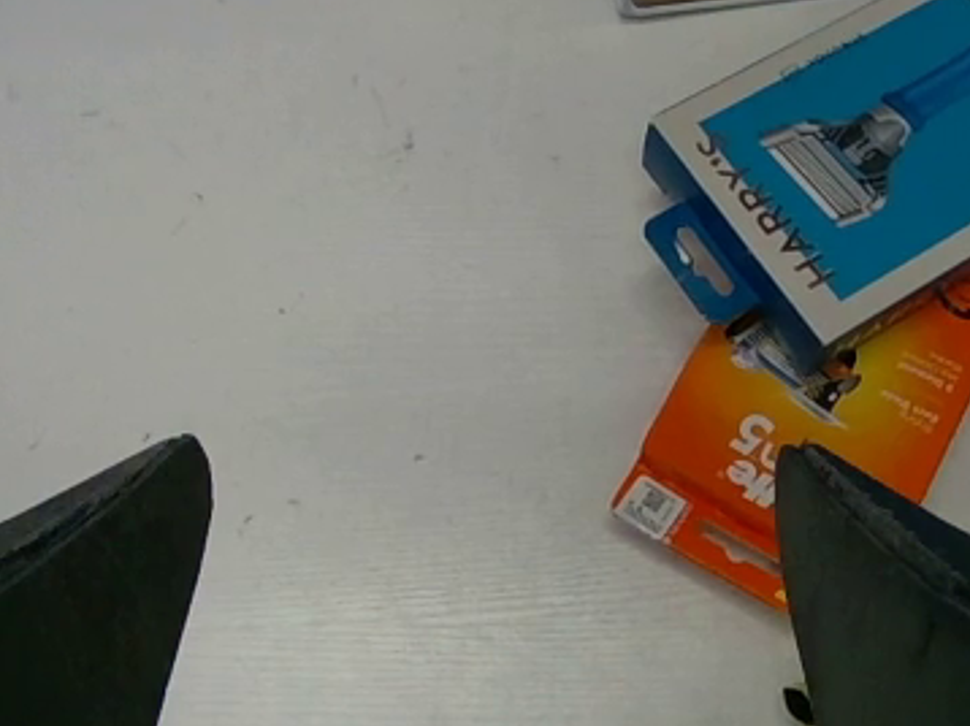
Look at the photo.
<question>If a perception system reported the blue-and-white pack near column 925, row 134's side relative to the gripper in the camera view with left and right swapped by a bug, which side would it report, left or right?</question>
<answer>left</answer>
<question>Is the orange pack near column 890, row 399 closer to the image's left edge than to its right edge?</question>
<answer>no</answer>
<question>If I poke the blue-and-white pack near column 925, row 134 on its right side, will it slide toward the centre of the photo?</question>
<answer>yes</answer>
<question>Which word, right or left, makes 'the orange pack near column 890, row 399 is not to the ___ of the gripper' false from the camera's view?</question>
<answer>right</answer>
